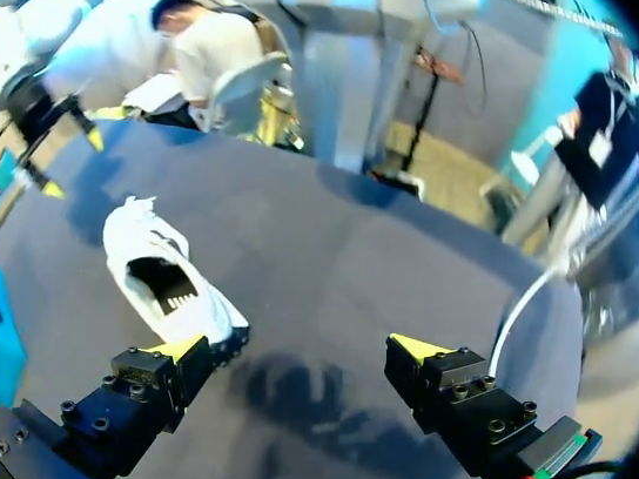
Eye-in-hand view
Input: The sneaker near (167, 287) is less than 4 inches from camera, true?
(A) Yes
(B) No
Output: B
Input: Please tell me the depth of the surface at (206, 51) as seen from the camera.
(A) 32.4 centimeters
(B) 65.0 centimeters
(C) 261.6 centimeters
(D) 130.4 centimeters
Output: B
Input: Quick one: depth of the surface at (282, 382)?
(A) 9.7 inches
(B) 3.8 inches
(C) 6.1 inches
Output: A
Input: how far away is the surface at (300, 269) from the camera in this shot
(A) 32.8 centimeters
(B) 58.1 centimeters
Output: A
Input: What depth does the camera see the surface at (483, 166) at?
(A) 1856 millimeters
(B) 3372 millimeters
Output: A
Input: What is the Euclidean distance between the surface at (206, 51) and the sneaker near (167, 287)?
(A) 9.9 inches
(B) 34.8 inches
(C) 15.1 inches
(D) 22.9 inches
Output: B
